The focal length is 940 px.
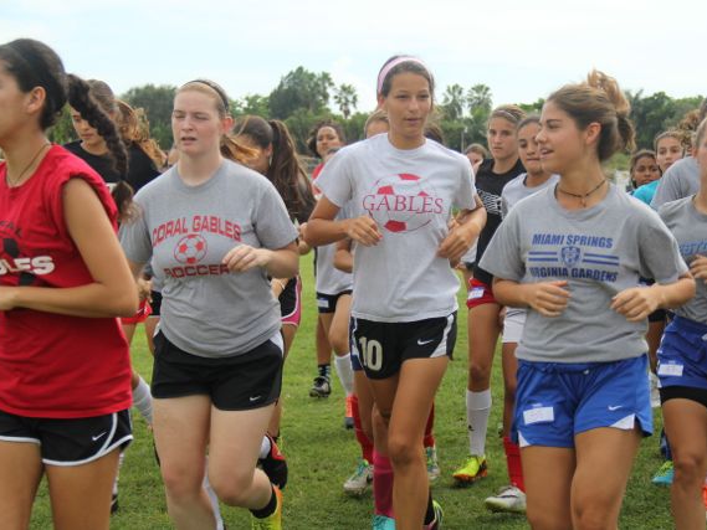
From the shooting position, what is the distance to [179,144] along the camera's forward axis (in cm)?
445

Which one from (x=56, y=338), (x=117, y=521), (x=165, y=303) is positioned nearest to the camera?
(x=56, y=338)

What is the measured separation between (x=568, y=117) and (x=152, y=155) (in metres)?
3.21

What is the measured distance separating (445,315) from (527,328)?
0.71m

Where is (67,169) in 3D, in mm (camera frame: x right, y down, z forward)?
(-1025, -343, 3391)

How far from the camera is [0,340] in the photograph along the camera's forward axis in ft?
11.5

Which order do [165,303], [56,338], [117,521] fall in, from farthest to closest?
1. [117,521]
2. [165,303]
3. [56,338]

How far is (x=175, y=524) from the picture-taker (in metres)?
4.46

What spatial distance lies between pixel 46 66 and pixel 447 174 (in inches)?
87.8

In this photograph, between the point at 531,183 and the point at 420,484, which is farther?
the point at 531,183

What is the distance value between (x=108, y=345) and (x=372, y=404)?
218cm

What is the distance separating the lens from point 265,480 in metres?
4.73

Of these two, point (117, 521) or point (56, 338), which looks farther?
point (117, 521)

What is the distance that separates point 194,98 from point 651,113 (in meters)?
76.2

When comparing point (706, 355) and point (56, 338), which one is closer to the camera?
point (56, 338)

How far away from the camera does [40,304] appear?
10.9ft

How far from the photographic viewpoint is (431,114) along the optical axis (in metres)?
5.23

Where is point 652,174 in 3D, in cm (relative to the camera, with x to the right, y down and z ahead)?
(311, -94, 972)

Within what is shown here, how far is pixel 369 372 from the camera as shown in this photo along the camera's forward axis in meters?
4.96

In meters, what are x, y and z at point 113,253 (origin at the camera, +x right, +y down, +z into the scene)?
(-0.87, -0.04, 3.42)

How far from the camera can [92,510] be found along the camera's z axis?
3.47 metres

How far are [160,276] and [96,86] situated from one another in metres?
1.78

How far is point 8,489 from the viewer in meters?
3.37
